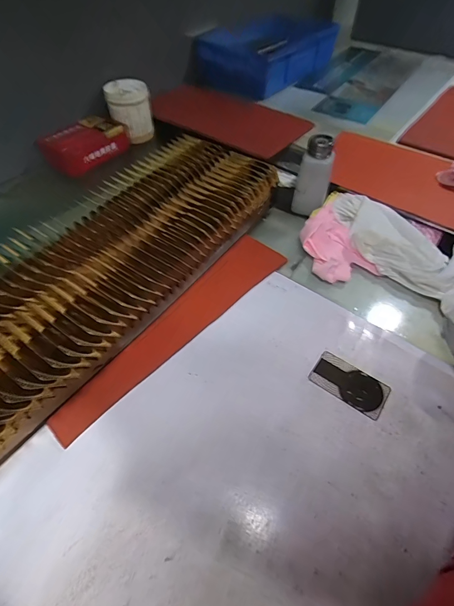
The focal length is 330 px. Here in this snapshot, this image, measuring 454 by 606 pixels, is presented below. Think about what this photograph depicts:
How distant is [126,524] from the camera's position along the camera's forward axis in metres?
0.305

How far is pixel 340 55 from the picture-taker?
3.461 ft

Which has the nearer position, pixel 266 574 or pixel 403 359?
pixel 266 574

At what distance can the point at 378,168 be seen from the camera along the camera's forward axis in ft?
2.203

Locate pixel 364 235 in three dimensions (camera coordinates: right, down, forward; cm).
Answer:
(21.4, -10.5, 50.8)

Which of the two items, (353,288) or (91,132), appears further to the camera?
(91,132)

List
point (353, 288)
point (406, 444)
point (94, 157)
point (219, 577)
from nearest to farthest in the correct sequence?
point (219, 577)
point (406, 444)
point (353, 288)
point (94, 157)

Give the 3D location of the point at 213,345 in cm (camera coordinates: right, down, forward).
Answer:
(-1.7, 5.6, 42.9)

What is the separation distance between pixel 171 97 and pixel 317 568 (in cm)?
93.2

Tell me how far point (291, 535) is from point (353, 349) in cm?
22.1

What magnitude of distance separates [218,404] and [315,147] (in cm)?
41.6

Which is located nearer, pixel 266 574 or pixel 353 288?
pixel 266 574

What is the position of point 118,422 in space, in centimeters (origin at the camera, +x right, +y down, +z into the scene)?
(-12.0, 13.1, 36.0)

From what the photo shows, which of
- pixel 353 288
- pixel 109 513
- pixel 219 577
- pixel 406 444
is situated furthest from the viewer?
pixel 353 288

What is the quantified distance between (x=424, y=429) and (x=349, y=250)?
0.279 metres

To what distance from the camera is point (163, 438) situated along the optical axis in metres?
0.350

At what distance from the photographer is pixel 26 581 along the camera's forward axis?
28.1 cm

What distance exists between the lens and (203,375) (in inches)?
15.74

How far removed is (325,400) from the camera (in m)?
0.380

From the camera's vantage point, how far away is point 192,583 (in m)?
0.279

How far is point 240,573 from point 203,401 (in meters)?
0.157

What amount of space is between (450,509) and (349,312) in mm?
238

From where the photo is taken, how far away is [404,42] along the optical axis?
100.5 centimetres
